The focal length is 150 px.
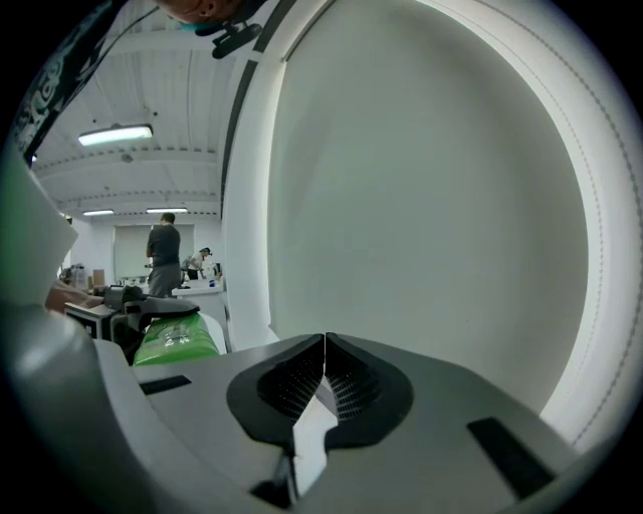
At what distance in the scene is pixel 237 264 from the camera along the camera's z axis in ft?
2.04

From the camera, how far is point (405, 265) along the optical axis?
20.9cm

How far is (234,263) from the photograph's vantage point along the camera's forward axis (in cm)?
62.0

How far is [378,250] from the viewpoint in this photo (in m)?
0.24

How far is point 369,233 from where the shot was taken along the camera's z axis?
10.05 inches

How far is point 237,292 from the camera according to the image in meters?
0.63

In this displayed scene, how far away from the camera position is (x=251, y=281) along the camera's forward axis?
63.2 centimetres
